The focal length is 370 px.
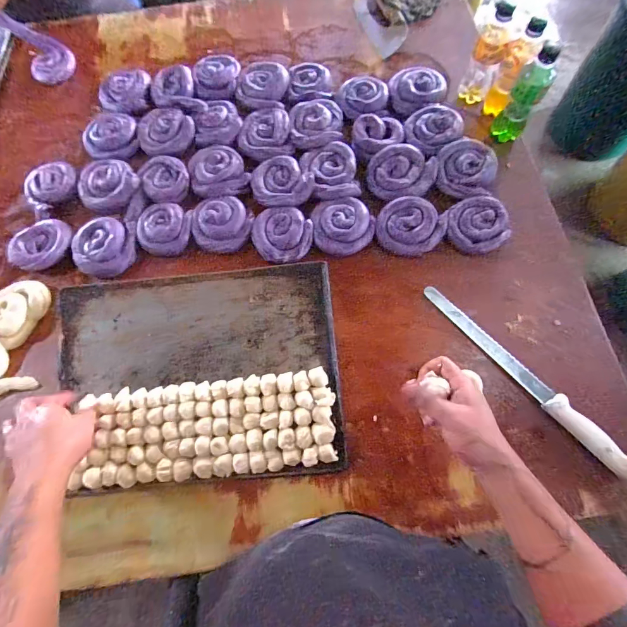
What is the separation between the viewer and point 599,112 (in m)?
1.661

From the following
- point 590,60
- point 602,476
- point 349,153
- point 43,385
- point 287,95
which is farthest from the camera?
point 590,60

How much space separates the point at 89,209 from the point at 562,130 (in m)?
2.145

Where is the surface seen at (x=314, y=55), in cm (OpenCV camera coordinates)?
(0.2, -59.6, 85.3)

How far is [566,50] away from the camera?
2.041 metres

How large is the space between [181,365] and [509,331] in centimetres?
57.5

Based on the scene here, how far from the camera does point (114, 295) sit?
0.643m

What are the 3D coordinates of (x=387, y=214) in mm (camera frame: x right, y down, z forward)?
(132, -178, 663)

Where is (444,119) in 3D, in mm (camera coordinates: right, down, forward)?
(256, -379, 720)

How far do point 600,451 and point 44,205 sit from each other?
40.62 inches

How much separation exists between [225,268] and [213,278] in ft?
0.094

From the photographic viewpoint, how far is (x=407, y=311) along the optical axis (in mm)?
648

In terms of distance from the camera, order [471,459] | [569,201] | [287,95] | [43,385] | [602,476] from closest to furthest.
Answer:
[471,459], [602,476], [43,385], [287,95], [569,201]

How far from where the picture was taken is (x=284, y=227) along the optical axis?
0.661m

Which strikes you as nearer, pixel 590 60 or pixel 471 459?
pixel 471 459

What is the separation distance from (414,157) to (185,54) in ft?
2.051

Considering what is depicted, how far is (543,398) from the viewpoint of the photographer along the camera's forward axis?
56.2 cm

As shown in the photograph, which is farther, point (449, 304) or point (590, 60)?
point (590, 60)

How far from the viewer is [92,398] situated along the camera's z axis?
22.75 inches

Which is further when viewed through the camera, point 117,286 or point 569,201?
point 569,201

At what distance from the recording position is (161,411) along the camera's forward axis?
21.96 inches

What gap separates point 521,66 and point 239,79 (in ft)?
1.821

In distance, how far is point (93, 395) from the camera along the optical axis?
0.582 m
